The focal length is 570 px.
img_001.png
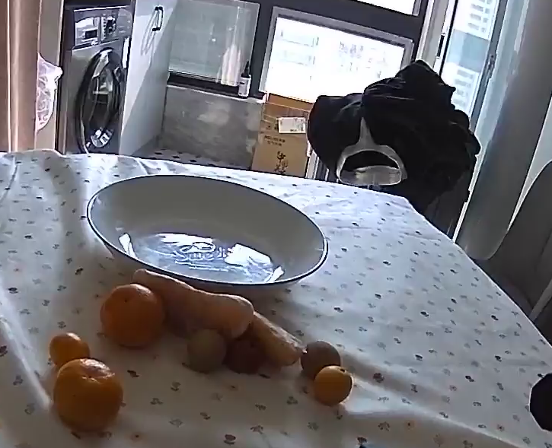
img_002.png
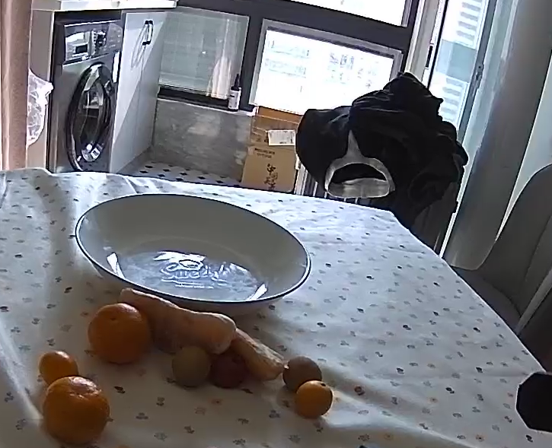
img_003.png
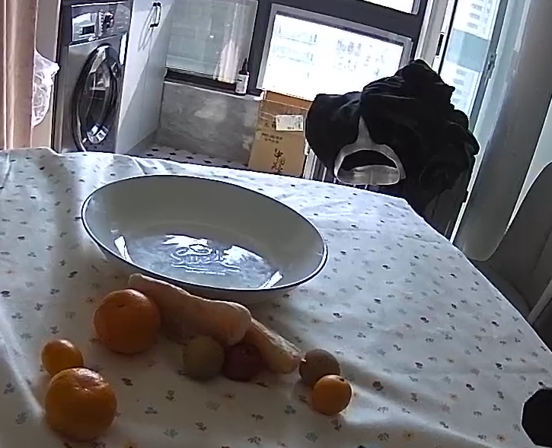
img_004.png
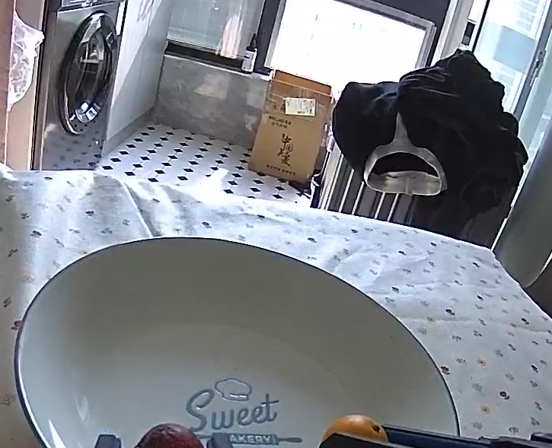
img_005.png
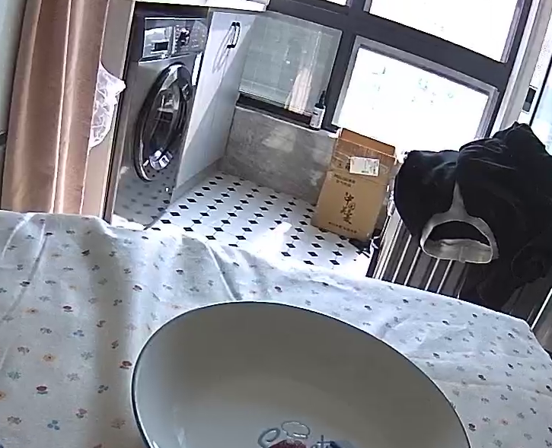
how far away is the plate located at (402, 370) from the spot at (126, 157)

5.0 feet

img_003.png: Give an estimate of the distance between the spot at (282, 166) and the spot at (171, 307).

8.1 feet

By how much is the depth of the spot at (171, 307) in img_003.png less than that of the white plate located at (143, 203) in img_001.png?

0.5 feet

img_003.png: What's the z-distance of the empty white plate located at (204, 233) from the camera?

1.7 feet

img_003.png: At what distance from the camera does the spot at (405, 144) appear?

4.6 feet

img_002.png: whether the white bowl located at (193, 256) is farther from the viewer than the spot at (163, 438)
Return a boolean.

True

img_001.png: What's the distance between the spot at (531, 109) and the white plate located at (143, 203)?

4.1 feet

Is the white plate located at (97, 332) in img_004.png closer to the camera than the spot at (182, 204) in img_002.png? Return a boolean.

True

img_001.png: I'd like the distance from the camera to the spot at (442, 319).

1.7 feet

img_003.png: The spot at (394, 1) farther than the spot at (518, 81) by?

4.7 feet

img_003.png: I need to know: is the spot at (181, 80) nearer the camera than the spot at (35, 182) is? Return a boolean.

False

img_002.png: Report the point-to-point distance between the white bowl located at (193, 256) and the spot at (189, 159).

8.8 feet

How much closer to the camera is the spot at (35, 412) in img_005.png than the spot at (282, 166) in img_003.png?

8.2 feet

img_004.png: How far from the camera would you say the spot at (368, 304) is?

1.1 feet

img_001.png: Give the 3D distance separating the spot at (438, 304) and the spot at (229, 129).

8.8 feet

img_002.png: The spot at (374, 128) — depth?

4.8 feet

